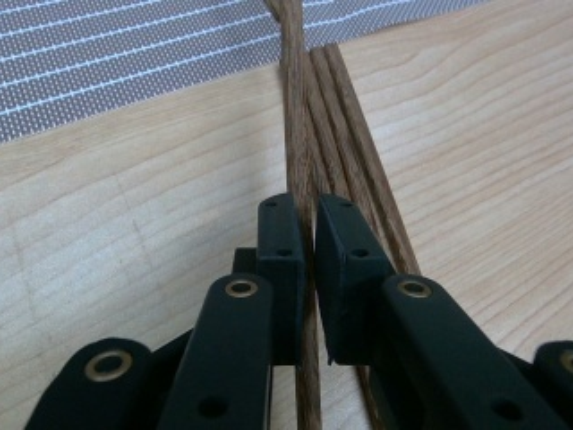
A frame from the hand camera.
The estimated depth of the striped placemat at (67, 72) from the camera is 15.1 centimeters.
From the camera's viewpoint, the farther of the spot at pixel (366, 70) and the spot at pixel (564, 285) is the spot at pixel (366, 70).
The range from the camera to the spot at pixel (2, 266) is 12.1 centimeters.
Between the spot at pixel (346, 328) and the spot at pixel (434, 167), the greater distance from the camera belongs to the spot at pixel (434, 167).
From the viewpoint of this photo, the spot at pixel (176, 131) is 14.9 centimeters away.
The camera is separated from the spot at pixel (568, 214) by 16.6 centimeters.
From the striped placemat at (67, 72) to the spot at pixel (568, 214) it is 21.3 centimeters.
